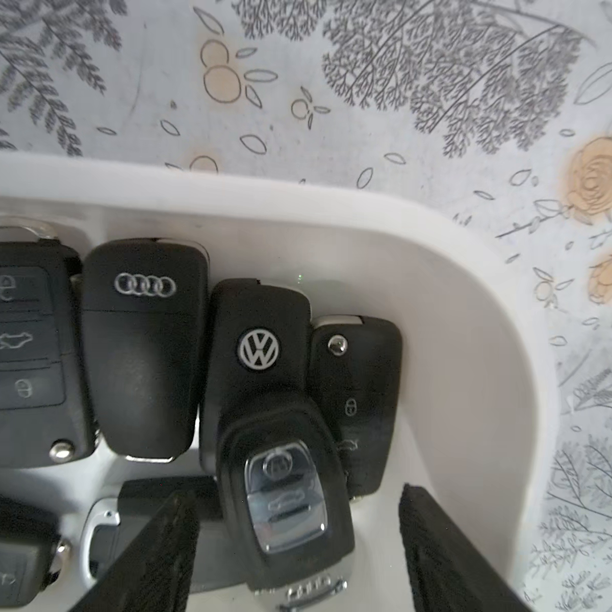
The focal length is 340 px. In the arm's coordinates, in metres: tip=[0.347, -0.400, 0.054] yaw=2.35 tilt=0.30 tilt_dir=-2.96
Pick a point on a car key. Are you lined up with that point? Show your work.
Car key: at (288, 493)
Going straight down, the gripper lands at: (287, 477)
Error right in the picture ≈ 0.000 m
Error up in the picture ≈ -0.006 m
Picture right, in the arm's axes = (cos(yaw), sin(yaw)) = (cos(2.35), sin(2.35)) = (-0.703, 0.711)
Picture up, in the arm's axes = (-sin(yaw), cos(yaw)) = (-0.711, -0.703)
Move = error right × picture right + error up × picture up = 0.000 × (-0.703, 0.711) + (-0.006) × (-0.711, -0.703) = (0.004, 0.004) m
Goal = tip + move = (0.347, -0.400) + (0.004, 0.004) = (0.351, -0.396) m
Length of the move = √(0.004² + 0.004²) = 0.006 m
Lined up (within 0.02 m)? 0.006 < 0.02, so yes
